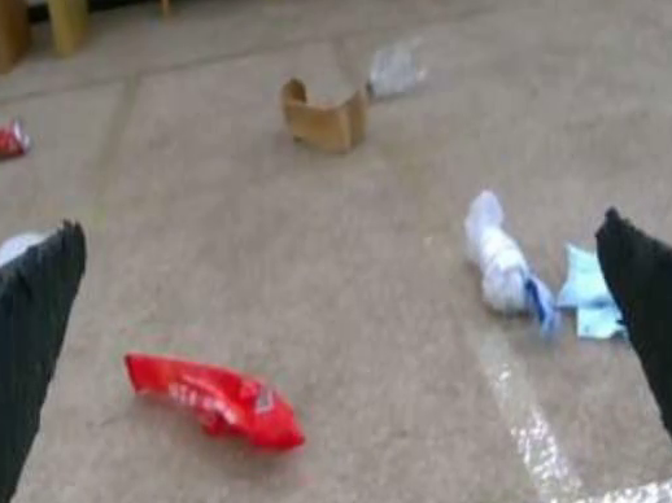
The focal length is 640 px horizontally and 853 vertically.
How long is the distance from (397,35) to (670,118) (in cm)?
69.9

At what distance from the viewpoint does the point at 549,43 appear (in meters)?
1.462

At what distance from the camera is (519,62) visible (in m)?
1.387

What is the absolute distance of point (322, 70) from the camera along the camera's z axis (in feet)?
4.883

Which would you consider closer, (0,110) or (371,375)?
(371,375)

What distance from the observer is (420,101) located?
129.1cm

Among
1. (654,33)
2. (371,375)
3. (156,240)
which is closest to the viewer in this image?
(371,375)

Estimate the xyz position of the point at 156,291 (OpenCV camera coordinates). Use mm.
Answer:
(-257, 42, 887)

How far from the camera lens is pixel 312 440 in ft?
2.152

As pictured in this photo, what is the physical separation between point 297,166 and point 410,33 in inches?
25.01

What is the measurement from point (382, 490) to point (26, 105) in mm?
1343

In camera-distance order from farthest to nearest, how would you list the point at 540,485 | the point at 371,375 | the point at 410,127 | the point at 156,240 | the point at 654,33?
the point at 654,33, the point at 410,127, the point at 156,240, the point at 371,375, the point at 540,485

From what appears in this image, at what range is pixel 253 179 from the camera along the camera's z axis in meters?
1.117

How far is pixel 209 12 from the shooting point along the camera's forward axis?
202.2 cm

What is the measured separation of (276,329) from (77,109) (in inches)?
37.01

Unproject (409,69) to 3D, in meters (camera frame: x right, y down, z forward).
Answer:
(0.149, -0.283, 1.316)

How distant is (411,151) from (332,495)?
62.4 centimetres

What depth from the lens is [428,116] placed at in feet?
4.042

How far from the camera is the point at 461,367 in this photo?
0.713 meters

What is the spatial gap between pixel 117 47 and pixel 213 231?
105.4cm

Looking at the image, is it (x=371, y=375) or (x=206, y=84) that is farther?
(x=206, y=84)

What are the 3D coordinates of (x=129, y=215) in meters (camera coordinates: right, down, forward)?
(-0.355, -0.046, 1.060)

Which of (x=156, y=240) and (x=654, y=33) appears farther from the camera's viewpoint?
(x=654, y=33)
